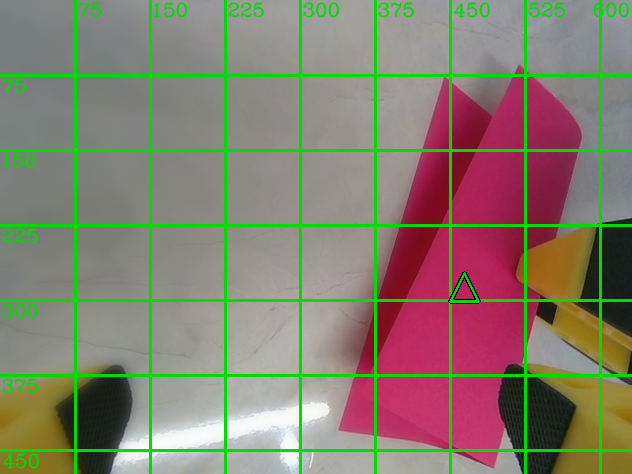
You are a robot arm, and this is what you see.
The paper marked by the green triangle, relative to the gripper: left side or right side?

Right.

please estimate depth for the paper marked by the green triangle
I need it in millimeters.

187 millimetres.

